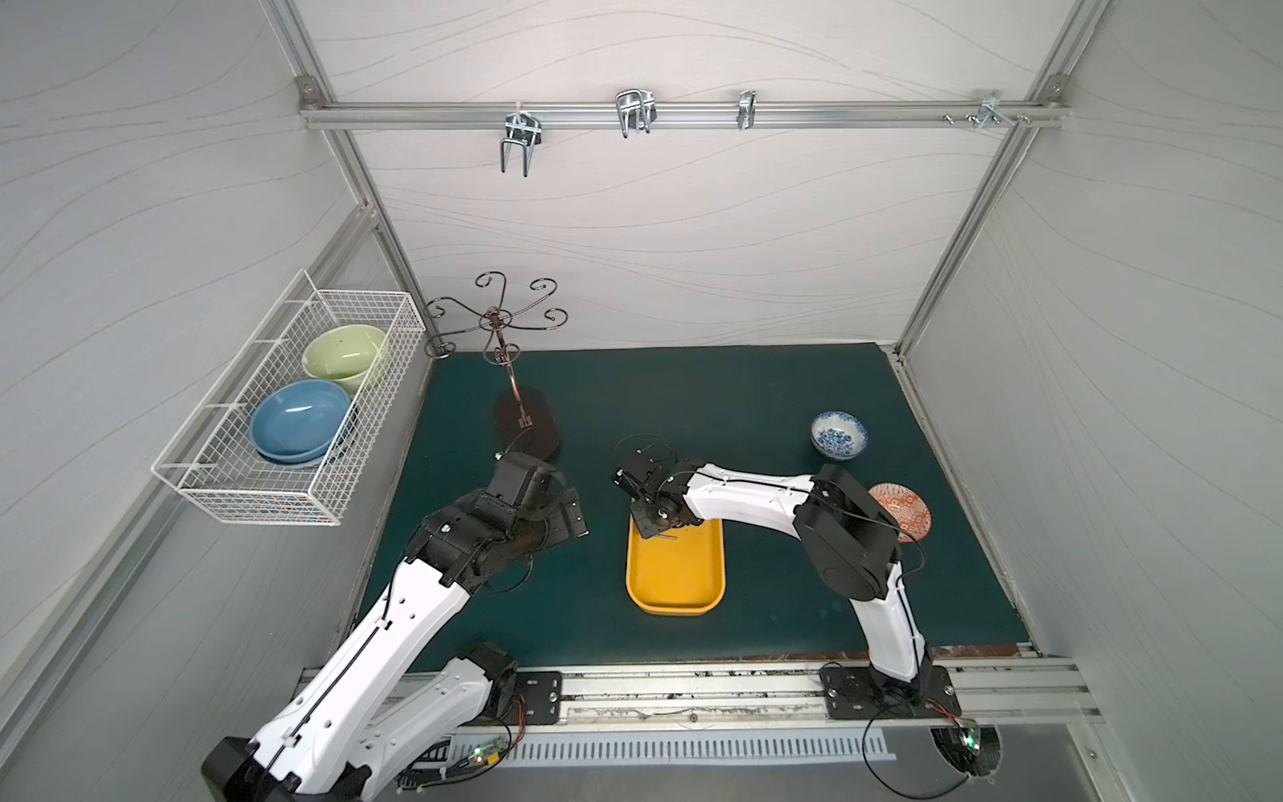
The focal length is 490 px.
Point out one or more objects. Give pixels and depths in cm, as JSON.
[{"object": "blue white patterned bowl", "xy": [840, 436], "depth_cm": 105.8}, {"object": "bronze hook stand", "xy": [527, 424], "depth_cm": 107.2}]
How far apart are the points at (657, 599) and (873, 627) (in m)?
0.375
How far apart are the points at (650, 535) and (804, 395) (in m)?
0.538
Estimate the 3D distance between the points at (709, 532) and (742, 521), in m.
0.323
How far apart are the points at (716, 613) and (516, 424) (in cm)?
56.3
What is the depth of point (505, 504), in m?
0.545
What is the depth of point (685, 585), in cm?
85.8
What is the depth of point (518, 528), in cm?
57.3
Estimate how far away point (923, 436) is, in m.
1.084
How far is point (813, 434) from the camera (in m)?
1.022
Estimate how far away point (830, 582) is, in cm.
54.1
